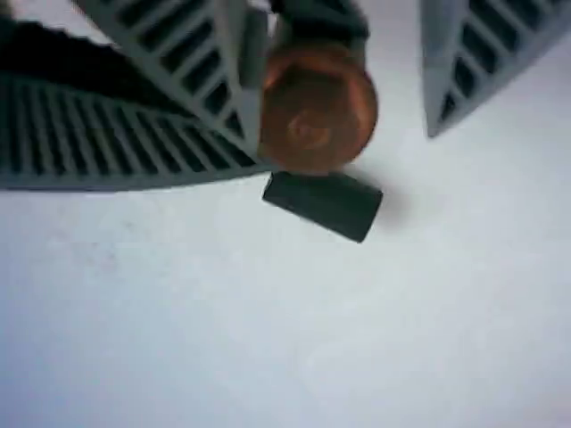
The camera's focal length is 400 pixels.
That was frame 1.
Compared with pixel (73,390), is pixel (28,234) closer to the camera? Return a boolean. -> False
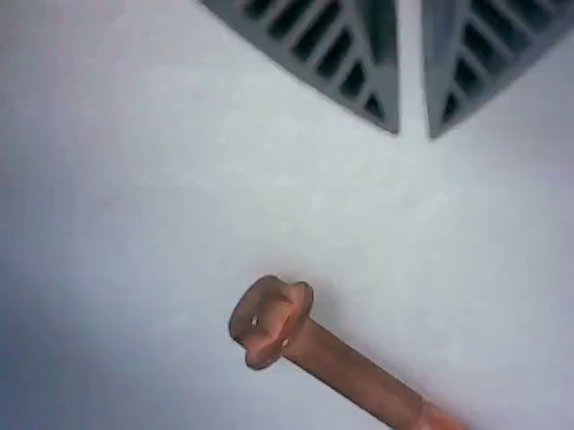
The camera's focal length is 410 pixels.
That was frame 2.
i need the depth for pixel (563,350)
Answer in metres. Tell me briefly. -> Somewhere near 0.172m.
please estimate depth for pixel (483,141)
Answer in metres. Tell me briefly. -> About 0.206m.
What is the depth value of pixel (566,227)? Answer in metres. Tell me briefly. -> 0.191m.
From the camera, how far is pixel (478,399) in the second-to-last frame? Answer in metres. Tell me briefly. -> Looks like 0.246m.
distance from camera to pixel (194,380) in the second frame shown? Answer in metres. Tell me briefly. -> I'd say 0.163m.
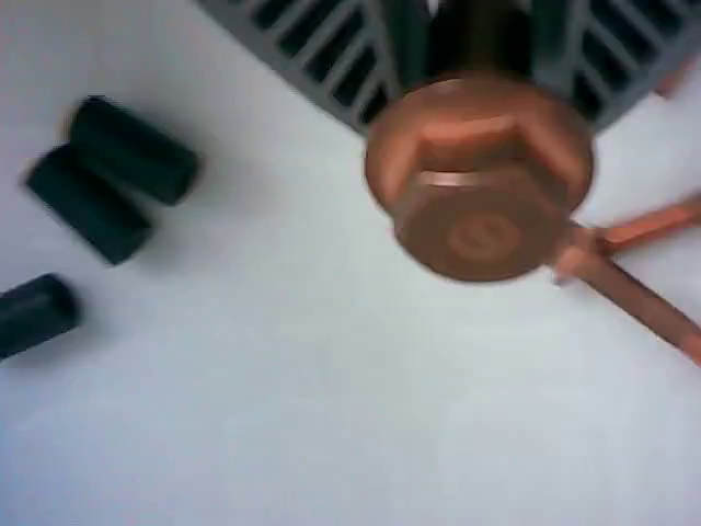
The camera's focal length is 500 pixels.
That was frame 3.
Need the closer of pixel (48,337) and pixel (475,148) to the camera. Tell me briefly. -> Pixel (475,148) is nearer the lens.
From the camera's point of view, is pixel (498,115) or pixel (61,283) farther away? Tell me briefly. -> The farther one is pixel (61,283).
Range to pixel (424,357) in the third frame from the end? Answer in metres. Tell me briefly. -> Roughly 0.252m from the viewpoint.
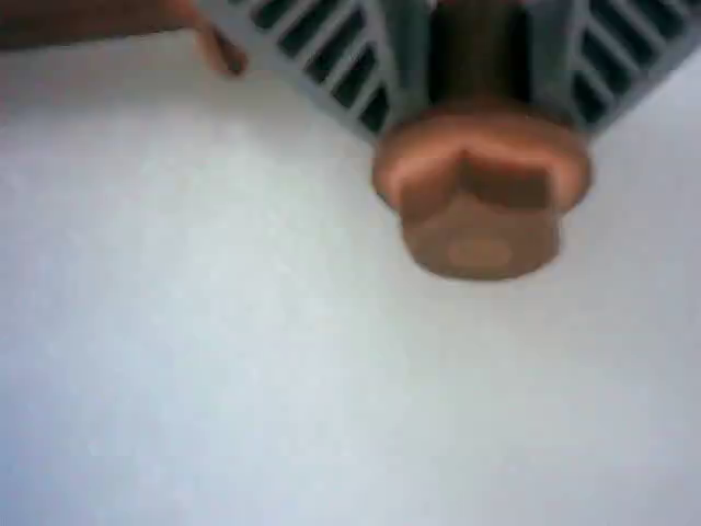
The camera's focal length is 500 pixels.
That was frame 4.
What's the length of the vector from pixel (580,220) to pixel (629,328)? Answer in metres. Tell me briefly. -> Around 0.035m.
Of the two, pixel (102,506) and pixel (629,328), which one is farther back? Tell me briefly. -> Pixel (102,506) is further.
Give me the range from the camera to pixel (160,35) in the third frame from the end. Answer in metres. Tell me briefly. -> Close to 0.221m.
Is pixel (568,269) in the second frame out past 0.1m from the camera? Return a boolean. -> True
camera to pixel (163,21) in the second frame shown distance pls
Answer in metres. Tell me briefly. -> Its depth is about 0.223m.
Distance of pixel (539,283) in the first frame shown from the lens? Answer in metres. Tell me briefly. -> Close to 0.301m.
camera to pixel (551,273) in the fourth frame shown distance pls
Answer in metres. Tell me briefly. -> About 0.120m.
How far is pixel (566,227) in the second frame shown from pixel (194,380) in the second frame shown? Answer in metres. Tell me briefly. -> The distance is about 0.181m.
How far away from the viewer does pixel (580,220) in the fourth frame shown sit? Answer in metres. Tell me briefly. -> It's 0.114m away.
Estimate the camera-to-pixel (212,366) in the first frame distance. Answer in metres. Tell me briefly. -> I'd estimate 0.220m.
